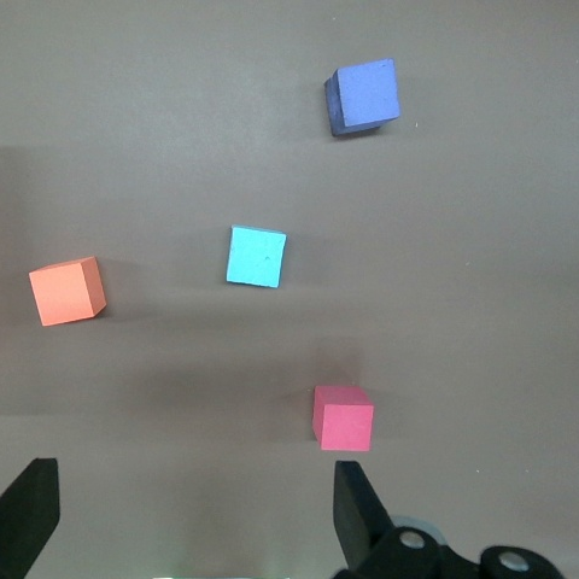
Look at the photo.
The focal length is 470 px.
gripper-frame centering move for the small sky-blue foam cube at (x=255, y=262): 1.5 inches to the right, 2.6 inches up
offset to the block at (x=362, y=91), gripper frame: 5.8 inches to the right, 9.5 inches up, 13.2 inches forward
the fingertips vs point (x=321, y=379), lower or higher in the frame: lower
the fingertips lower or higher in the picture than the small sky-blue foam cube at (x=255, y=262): lower
